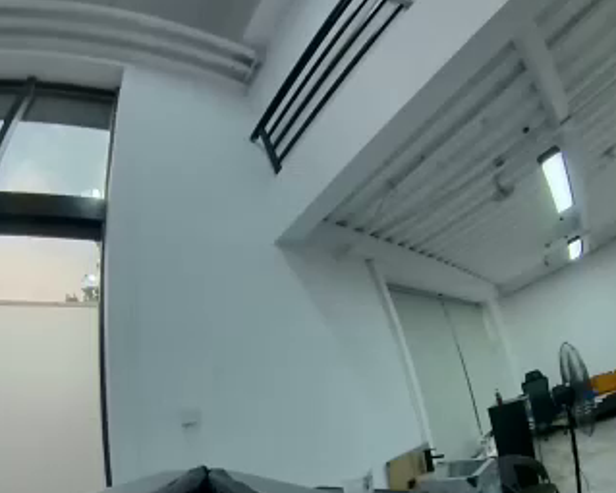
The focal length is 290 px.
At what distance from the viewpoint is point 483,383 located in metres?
3.971

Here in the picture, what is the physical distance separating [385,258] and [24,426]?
332.0 centimetres

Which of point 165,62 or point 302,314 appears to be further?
point 165,62

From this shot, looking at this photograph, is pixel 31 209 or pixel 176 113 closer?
pixel 31 209

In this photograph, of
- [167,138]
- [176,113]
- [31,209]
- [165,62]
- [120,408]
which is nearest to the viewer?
[120,408]

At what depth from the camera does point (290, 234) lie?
7.420 ft

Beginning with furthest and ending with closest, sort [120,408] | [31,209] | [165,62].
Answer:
[165,62]
[31,209]
[120,408]

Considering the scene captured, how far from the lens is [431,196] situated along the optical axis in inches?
109.74

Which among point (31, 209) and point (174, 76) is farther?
point (174, 76)

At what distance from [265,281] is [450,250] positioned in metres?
2.869

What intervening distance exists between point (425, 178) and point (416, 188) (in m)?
0.119

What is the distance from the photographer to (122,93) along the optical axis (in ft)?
7.634

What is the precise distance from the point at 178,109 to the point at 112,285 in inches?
80.66

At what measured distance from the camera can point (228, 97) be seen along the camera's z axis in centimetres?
337.6

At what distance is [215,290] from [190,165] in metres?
1.127

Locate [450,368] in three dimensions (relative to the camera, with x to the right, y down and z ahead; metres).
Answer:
(1.857, 1.391, 3.494)

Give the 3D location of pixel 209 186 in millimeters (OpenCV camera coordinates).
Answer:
(-723, -481, 2200)

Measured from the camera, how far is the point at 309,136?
2097mm

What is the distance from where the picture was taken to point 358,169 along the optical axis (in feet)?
6.206

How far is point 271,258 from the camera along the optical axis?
214.9cm

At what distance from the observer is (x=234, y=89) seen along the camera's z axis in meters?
3.580

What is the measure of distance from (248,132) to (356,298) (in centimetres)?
198.2

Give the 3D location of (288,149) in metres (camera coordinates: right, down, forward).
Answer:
(-0.142, -0.831, 2.608)
